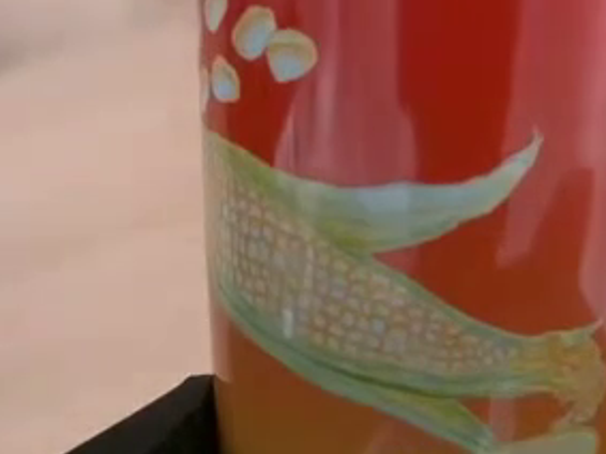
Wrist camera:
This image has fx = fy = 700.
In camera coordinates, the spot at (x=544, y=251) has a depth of 6.8 cm.
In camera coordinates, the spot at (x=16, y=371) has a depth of 27.8 cm.
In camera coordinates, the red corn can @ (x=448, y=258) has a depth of 6.8 cm.
